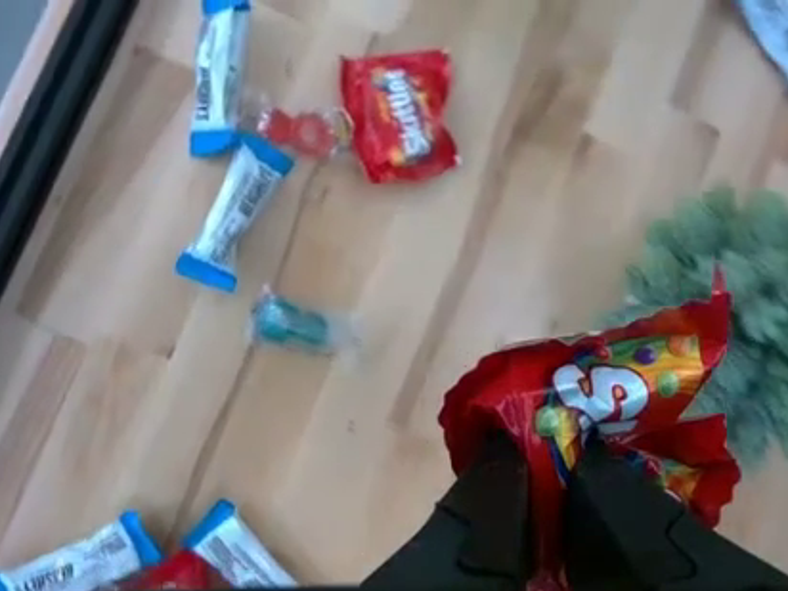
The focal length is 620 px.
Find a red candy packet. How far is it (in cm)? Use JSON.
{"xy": [394, 85], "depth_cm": 36.9}
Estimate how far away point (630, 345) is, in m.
0.106
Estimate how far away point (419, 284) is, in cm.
38.6
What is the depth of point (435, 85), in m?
0.375
